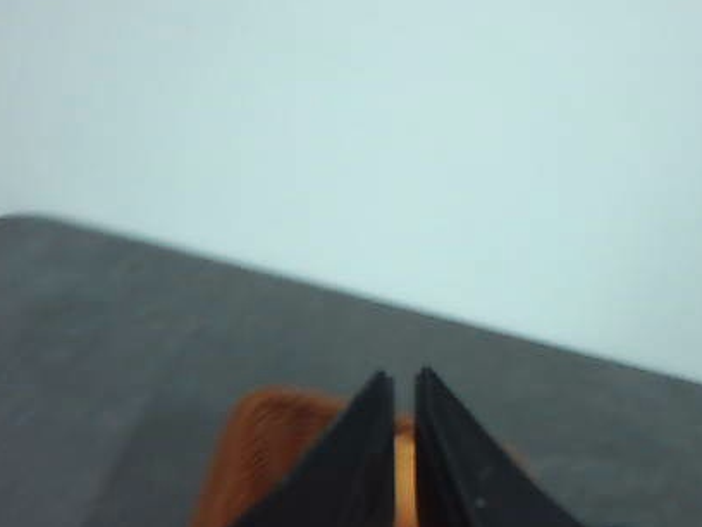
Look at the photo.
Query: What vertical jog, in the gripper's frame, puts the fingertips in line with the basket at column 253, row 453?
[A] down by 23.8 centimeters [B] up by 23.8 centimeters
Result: [A]
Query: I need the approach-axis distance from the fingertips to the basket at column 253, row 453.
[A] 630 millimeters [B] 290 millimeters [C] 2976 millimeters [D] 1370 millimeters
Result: [B]
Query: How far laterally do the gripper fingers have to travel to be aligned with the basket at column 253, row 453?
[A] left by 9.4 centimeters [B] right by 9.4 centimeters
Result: [A]
